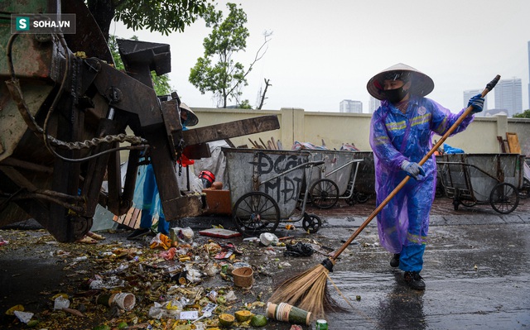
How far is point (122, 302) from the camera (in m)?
2.793
